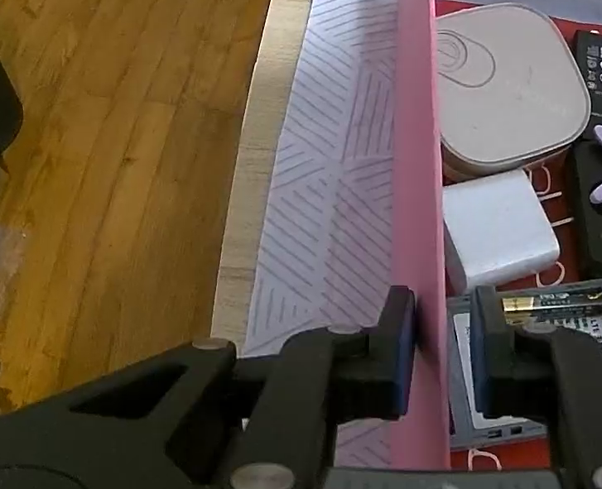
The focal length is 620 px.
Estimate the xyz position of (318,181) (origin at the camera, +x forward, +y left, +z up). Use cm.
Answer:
(26.8, -0.8, 2.7)

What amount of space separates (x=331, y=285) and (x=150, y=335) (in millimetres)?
764

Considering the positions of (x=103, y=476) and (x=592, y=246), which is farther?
(x=592, y=246)

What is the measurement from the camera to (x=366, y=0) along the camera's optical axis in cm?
30.2

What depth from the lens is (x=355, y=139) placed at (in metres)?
0.274

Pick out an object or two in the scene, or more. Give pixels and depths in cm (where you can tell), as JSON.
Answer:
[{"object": "AA battery", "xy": [547, 304], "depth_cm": 21.7}, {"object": "pink box", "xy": [419, 110]}]

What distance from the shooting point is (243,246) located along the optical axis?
26.8 cm

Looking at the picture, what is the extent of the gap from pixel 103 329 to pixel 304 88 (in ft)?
2.575

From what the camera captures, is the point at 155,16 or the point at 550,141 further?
the point at 155,16

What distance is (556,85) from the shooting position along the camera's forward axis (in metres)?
0.235

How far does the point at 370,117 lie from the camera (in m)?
0.277

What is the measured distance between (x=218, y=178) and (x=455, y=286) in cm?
84.8

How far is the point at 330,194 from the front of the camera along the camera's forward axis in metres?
0.266

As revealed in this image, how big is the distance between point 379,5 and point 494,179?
0.409 feet

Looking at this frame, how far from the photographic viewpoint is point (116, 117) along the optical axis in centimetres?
109.8

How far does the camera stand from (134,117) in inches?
43.14

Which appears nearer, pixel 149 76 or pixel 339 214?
pixel 339 214

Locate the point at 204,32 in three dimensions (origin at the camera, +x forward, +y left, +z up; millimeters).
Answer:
(1155, 201, 407)
